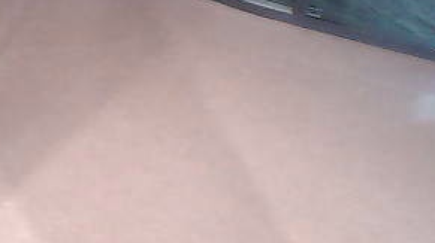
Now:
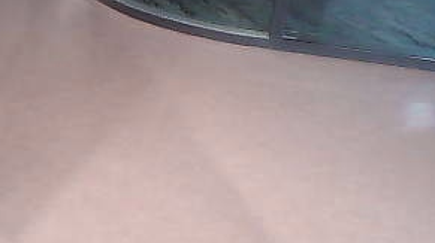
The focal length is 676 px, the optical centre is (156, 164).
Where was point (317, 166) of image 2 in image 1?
[325, 147]
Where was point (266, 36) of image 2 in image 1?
[290, 11]
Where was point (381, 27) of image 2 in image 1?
[407, 15]
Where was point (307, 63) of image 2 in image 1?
[327, 43]
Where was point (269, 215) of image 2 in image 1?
[272, 190]
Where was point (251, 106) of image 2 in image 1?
[267, 80]
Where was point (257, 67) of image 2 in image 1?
[277, 41]
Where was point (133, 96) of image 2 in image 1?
[149, 55]
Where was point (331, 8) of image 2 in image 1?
out of view
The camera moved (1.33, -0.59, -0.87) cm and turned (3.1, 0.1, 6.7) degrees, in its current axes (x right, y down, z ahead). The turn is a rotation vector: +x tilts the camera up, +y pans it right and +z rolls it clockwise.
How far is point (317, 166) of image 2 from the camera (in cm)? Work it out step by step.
In image 1: (325, 147)
Lens distortion: small
Corrected for the turn = (325, 147) rotated by (-3.1, -0.1, -6.7) degrees = (323, 164)
Parallax in x = 323 - 317 = 6 px, too small to triangulate
Depth ≈ 199.5 cm
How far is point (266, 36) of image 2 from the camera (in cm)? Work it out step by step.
In image 1: (290, 11)
Lens distortion: small
Corrected for the turn = (290, 11) rotated by (-3.1, -0.1, -6.7) degrees = (271, 35)
Parallax in x = 271 - 266 = 5 px, too small to triangulate
Depth ≈ 282.5 cm
